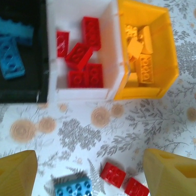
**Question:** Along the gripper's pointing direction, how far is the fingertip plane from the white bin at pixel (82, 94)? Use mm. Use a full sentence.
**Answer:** The forward offset of the white bin at pixel (82, 94) from the gripper's fingertips along the tool axis is 179 mm.

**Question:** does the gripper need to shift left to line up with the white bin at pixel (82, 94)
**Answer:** Yes

